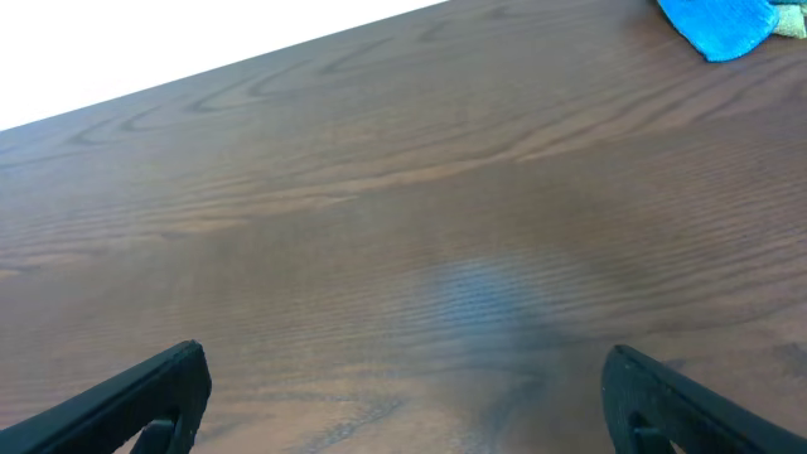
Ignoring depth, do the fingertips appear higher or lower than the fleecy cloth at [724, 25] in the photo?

lower

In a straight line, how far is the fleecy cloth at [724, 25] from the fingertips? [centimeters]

about 44.3 centimetres

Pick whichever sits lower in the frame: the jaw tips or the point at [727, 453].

the point at [727, 453]

